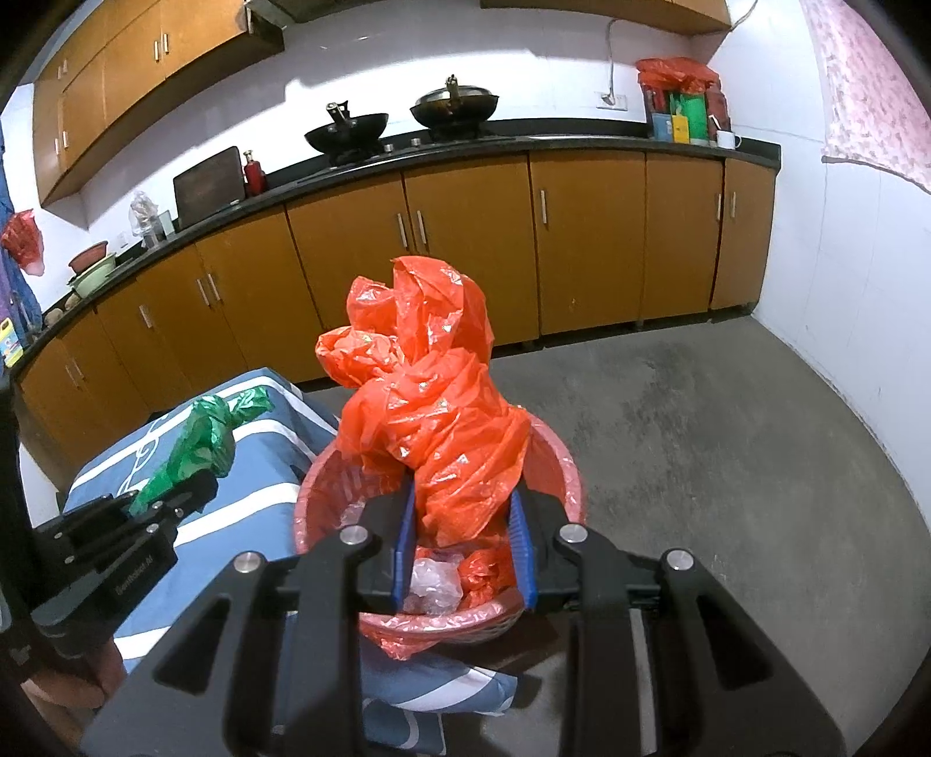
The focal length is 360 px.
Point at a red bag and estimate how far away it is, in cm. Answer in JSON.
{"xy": [428, 411], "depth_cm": 11.0}
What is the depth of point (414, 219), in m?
0.98
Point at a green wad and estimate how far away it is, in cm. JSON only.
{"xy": [205, 445], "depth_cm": 16.6}
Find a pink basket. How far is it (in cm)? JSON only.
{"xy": [334, 484], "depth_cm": 36.7}
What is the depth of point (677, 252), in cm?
108.5
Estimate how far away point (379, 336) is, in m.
0.14
